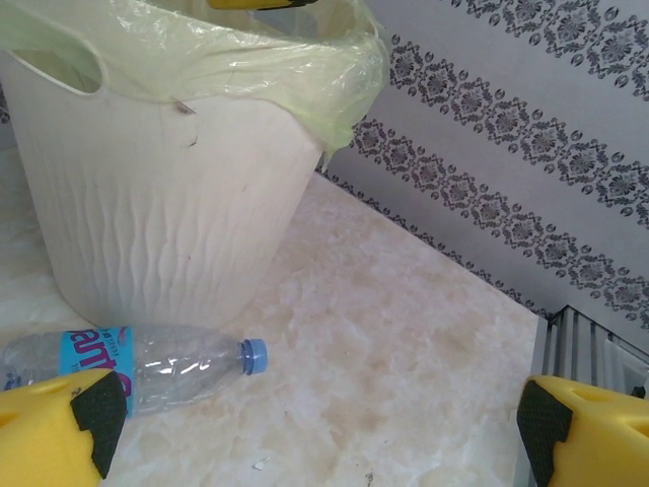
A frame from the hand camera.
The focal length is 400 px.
If the gripper's fingertips are the origin and the axes are the camera's (x right, y down, z forward), what are the blue-label bottle's coordinates in centimeters?
Answer: (-13.0, 6.0, 21.5)
